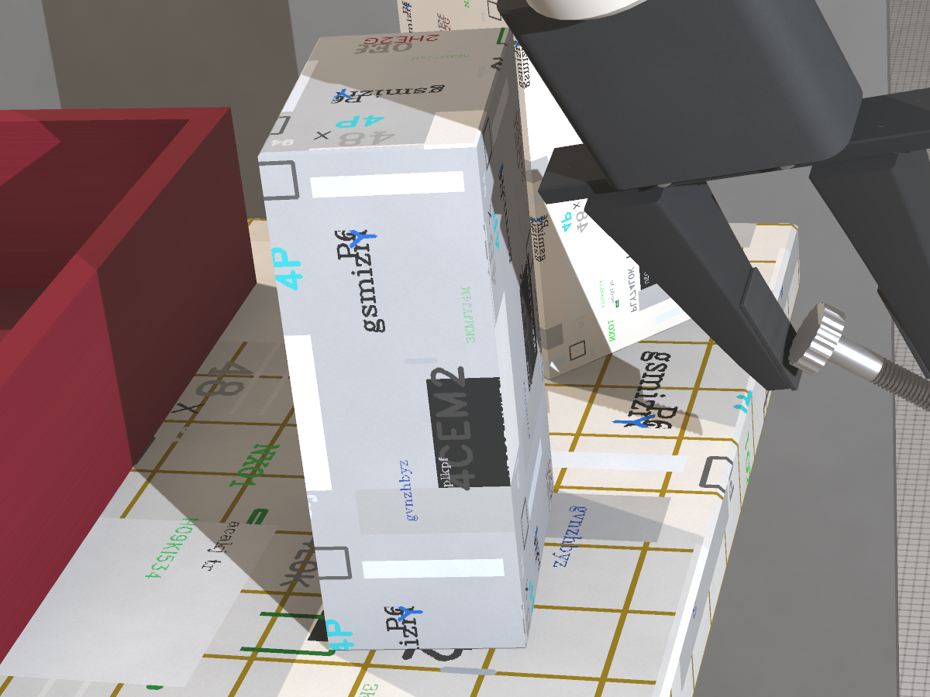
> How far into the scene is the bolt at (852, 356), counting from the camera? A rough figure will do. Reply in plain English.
The bolt at (852, 356) lies at roughly 63 centimetres from the camera.
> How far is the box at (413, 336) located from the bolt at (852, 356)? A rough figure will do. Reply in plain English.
A straight line from the box at (413, 336) to the bolt at (852, 356) would be 12 centimetres long.
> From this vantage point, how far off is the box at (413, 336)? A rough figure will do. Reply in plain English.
The distance between the camera and the box at (413, 336) comes out to 63 centimetres.
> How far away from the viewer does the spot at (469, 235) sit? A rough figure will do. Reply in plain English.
The distance between the lens and the spot at (469, 235) is 62 centimetres.
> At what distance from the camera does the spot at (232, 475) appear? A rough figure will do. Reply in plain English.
The spot at (232, 475) has a depth from the camera of 79 centimetres.
